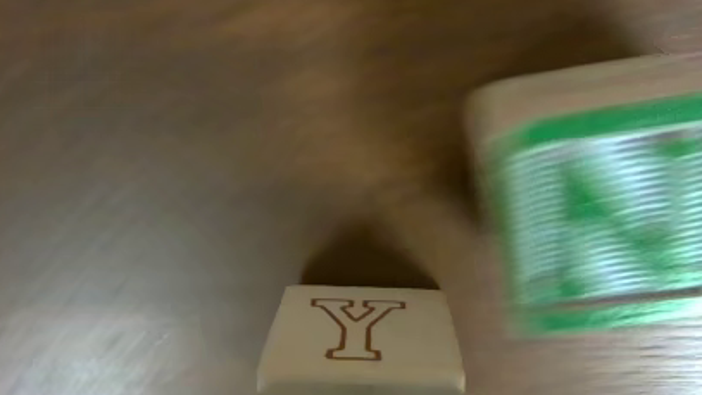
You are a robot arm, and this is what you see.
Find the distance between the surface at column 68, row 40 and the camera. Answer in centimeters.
10.2
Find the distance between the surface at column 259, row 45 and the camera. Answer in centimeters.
9.7
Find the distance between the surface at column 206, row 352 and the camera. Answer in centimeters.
12.1
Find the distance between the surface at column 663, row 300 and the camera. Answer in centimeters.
7.2
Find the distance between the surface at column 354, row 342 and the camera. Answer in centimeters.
8.9
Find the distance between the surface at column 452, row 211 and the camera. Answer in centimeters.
10.3
